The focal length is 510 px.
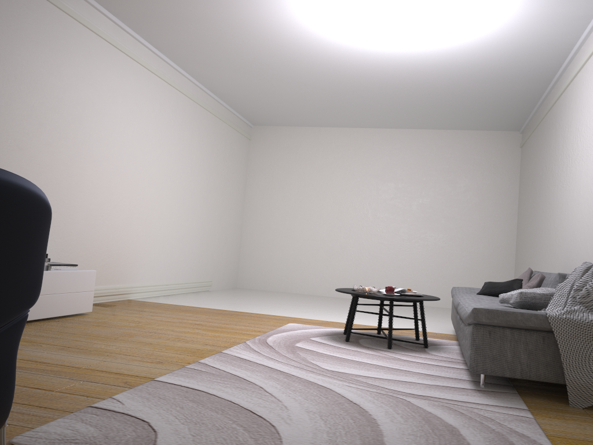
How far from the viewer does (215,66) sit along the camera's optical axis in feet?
23.1

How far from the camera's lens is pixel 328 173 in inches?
385

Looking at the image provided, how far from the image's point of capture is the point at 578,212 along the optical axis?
5170 millimetres

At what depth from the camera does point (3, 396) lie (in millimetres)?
699

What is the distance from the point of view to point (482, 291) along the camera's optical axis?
528 cm

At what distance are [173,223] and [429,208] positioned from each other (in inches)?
179

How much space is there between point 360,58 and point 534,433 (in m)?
5.04

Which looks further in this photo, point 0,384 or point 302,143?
point 302,143

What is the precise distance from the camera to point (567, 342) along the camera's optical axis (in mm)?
2919

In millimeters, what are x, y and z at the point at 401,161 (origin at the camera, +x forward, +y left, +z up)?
(9501, -1555, 1142)

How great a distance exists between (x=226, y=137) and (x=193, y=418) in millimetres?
7336

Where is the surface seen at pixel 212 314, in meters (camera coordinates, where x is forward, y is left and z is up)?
(5.63, 1.14, -1.00)

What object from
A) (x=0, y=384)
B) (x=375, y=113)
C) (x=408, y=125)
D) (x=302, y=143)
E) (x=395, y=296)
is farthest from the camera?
(x=302, y=143)

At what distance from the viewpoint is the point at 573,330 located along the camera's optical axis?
293cm

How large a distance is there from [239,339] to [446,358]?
5.46 feet

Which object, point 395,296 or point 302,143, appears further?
point 302,143

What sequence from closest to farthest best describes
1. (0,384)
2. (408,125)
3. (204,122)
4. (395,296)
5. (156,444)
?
1. (0,384)
2. (156,444)
3. (395,296)
4. (204,122)
5. (408,125)

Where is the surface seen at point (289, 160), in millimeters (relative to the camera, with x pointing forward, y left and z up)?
(9968, 529, 1209)

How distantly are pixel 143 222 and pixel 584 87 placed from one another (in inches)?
211

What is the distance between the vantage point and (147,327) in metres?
4.44

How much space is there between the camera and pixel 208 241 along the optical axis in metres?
8.58

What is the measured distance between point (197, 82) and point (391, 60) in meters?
3.06

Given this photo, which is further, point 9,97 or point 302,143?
point 302,143
